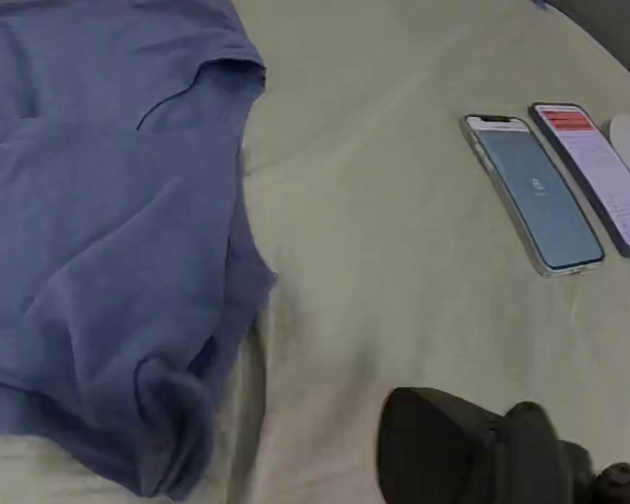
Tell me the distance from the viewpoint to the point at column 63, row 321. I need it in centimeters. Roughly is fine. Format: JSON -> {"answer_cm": 17}
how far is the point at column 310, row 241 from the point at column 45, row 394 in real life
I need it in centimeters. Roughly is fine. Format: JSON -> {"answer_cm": 16}
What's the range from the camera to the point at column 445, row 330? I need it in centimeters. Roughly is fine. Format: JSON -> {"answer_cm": 21}
